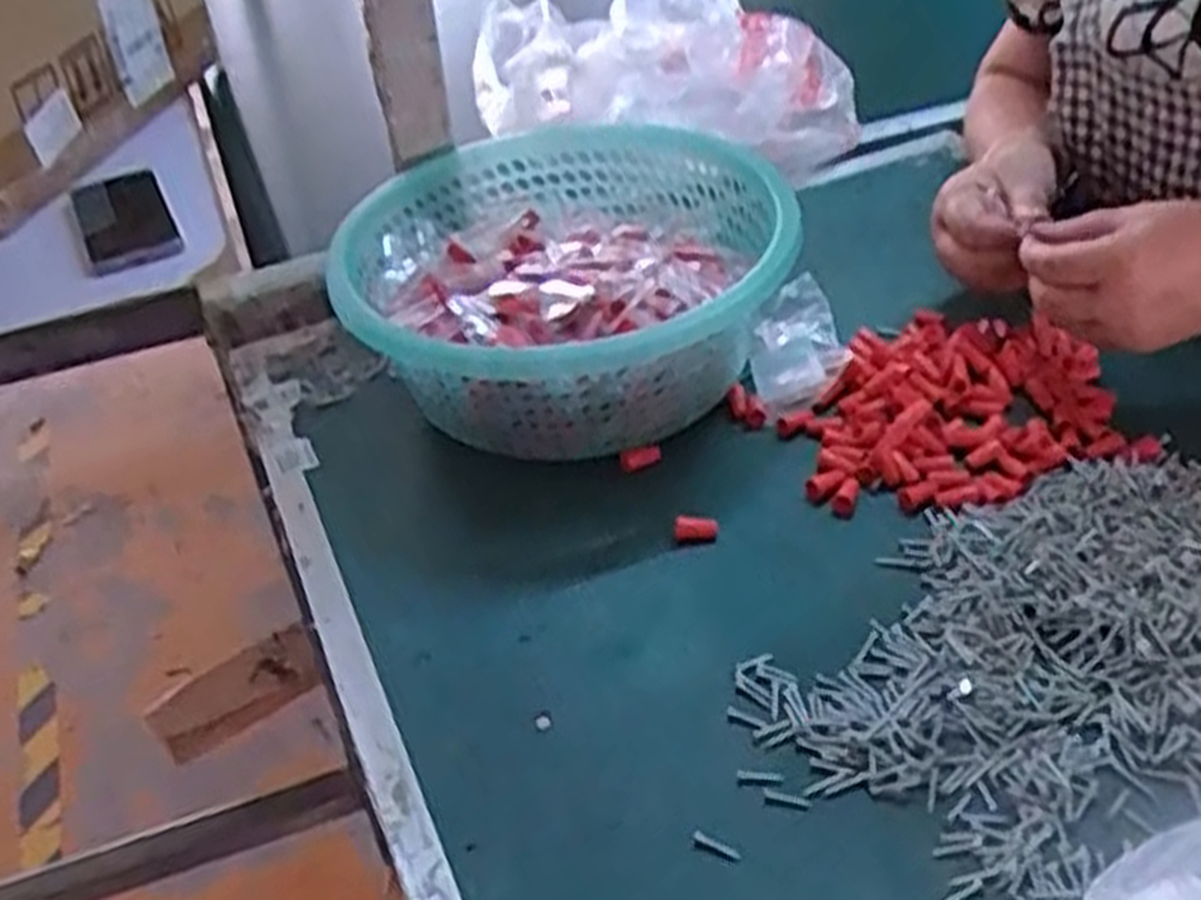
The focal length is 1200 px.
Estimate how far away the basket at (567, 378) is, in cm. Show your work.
Endpoints: (325, 260), (797, 260)
True span ≈ 29.7 cm
Span in the image = 797 - 325 = 472 px
Depth = focal length × true span / span in the image = 1200 × 29.7 / 472 = 75.5 cm
